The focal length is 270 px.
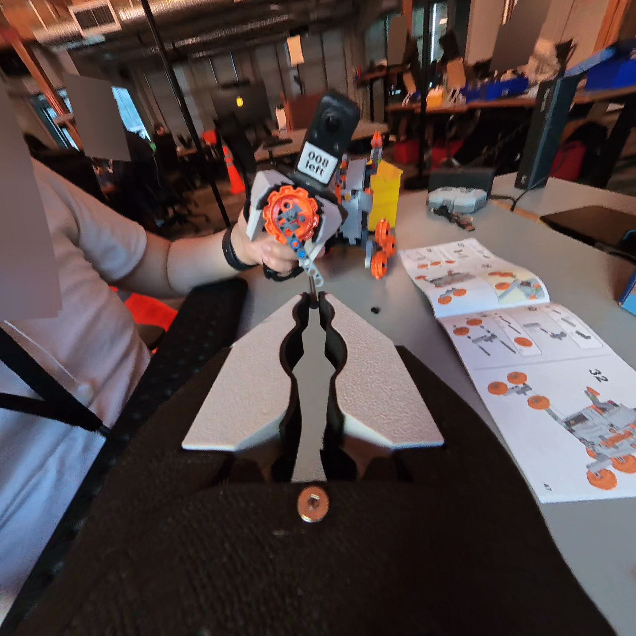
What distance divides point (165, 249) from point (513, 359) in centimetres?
51.9

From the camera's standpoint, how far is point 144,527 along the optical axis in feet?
0.15

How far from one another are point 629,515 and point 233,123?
2.16m

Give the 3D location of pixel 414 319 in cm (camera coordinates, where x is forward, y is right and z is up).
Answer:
(31.9, 11.5, -0.1)

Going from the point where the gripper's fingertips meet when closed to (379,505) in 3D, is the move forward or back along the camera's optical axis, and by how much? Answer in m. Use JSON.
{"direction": "back", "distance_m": 0.103}

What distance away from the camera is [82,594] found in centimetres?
4.1

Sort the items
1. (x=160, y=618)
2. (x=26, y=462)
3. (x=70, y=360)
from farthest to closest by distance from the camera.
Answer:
(x=70, y=360), (x=26, y=462), (x=160, y=618)

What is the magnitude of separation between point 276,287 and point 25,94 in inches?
314.57

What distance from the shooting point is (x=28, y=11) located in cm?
417.9

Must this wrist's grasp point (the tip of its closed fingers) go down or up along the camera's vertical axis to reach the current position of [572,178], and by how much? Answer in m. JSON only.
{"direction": "up", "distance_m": 1.206}

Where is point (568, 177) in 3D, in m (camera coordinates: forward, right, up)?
(2.320, 2.176, 1.226)

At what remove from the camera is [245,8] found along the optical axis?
4674mm

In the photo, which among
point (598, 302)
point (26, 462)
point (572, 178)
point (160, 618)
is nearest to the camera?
point (160, 618)

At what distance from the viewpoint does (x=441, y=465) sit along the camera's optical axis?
0.197 feet

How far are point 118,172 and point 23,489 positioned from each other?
3387mm

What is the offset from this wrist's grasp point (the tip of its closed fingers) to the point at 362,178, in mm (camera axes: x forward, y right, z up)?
(209, 62, 176)

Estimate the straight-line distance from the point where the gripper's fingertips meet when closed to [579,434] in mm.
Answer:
216

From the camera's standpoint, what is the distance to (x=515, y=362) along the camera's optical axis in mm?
243

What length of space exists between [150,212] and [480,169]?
3.41 meters

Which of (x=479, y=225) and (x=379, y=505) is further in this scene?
(x=479, y=225)

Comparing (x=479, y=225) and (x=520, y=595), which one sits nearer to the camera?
(x=520, y=595)

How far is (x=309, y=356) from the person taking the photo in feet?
1.00

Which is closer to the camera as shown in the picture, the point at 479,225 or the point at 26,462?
the point at 26,462

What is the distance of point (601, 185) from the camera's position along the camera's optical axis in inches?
70.40

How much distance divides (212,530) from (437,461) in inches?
1.89

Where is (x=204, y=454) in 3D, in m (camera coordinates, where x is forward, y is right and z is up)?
(0.063, -0.027, -0.032)

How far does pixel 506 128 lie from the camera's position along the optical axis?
232.8cm
